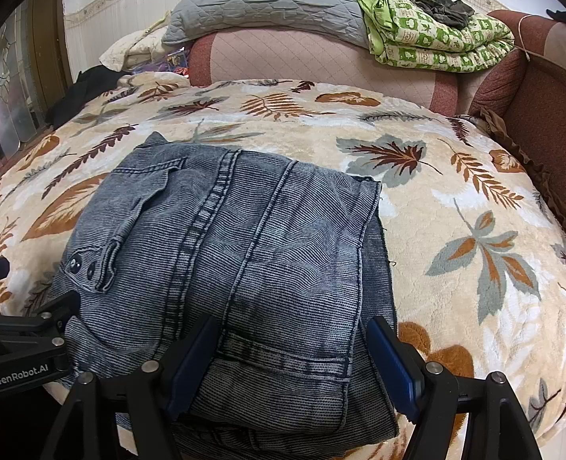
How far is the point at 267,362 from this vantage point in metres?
0.095

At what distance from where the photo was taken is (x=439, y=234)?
0.196 meters

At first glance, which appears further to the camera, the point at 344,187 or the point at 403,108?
the point at 403,108

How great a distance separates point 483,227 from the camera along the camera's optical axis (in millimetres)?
205

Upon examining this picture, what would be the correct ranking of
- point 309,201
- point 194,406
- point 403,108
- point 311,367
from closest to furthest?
point 194,406 < point 311,367 < point 309,201 < point 403,108

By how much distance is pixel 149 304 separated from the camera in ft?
0.348

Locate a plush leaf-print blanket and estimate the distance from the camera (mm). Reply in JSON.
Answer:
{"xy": [424, 226], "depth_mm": 204}

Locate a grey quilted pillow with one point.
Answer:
(262,11)

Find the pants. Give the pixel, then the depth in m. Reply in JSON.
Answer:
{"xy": [229, 258], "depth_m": 0.121}

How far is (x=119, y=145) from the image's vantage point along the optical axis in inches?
12.58

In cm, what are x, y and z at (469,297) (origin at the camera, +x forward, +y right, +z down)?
(14.7, 14.8, 5.0)

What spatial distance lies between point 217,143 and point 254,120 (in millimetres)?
85

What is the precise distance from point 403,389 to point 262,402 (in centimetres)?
5.5

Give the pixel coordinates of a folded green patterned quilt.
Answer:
(440,40)

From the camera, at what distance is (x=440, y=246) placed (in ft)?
0.609

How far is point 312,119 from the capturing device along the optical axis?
358mm

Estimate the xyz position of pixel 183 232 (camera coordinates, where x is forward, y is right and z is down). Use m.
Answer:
(0.123, -0.053, 0.001)

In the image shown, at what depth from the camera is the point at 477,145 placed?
1.261 ft

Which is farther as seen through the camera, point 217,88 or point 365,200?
point 217,88

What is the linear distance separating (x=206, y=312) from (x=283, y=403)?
0.051 m

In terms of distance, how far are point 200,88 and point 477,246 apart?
0.665 metres
